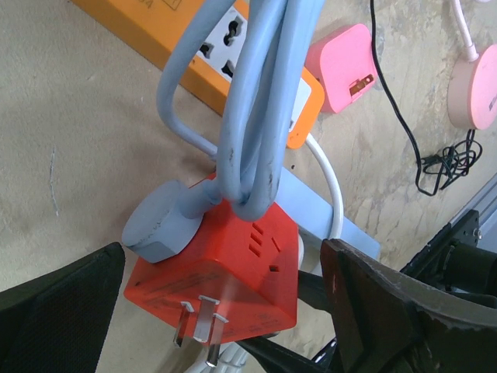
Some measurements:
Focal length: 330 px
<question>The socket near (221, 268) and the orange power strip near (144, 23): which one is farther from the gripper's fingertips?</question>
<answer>The orange power strip</answer>
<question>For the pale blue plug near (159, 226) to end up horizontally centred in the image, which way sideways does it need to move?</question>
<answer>Right</answer>
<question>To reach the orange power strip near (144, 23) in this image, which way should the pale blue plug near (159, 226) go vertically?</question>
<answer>Up</answer>
